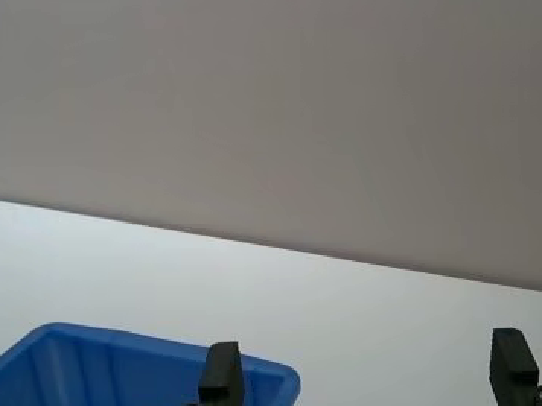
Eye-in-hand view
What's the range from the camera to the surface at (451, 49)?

49.4 centimeters

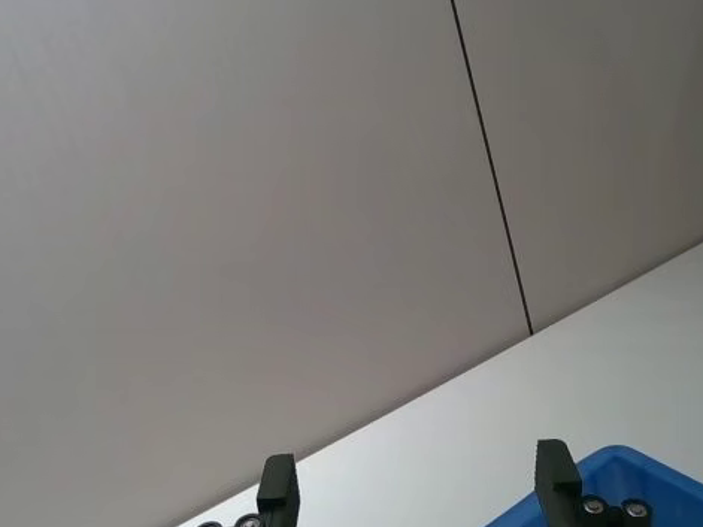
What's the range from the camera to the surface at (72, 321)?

44.9 centimeters

